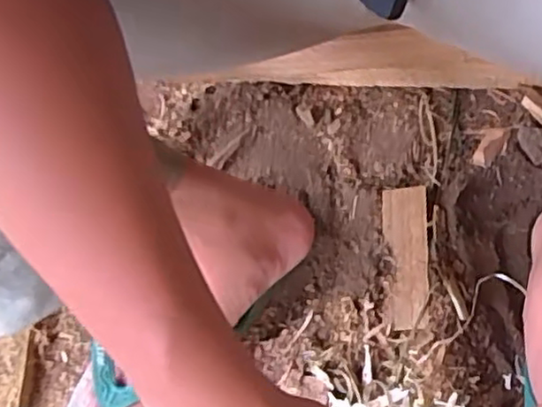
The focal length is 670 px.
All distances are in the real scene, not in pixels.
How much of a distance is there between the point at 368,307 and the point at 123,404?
0.642ft

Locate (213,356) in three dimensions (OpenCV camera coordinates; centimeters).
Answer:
(-2.4, 6.8, 30.3)

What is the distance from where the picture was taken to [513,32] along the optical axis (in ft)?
0.98

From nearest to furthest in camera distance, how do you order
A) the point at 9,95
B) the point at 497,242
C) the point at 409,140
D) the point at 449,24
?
the point at 9,95, the point at 449,24, the point at 497,242, the point at 409,140

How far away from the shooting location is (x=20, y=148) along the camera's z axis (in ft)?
0.89

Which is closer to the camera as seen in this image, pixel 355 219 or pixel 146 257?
pixel 146 257

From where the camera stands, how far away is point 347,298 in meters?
0.53

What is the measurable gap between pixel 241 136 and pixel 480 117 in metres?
0.23

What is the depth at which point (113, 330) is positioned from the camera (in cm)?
30.0

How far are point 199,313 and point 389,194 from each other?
29.8 centimetres

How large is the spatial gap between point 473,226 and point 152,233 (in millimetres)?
332

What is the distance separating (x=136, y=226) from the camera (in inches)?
11.32

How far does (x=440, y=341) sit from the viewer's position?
1.613 ft

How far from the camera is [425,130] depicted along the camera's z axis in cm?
60.0

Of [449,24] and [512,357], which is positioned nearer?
[449,24]

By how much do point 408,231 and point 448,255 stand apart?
0.04m

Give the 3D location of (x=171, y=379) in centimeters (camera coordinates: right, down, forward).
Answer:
(-4.1, 7.6, 29.6)

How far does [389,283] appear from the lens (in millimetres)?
528

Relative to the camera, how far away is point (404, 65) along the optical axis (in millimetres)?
569

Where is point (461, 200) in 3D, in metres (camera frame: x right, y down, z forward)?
(0.162, -0.003, 0.553)

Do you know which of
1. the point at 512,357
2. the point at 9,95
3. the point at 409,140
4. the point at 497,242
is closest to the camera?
the point at 9,95

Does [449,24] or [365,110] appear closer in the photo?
[449,24]

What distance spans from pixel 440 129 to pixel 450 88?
0.04 meters
